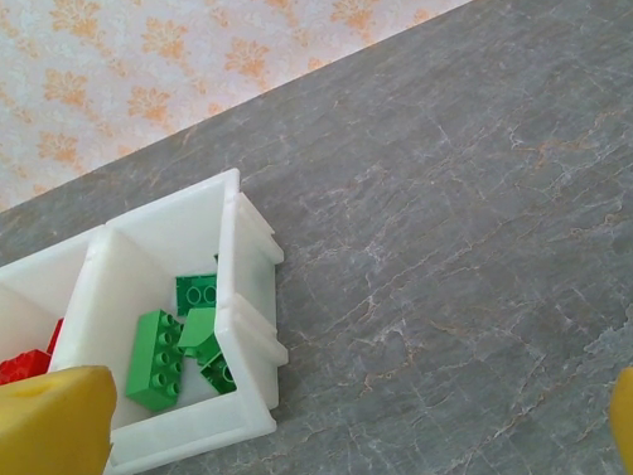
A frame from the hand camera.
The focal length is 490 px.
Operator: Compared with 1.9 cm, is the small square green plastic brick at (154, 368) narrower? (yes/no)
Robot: no
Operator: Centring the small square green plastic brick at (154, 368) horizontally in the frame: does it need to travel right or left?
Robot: right
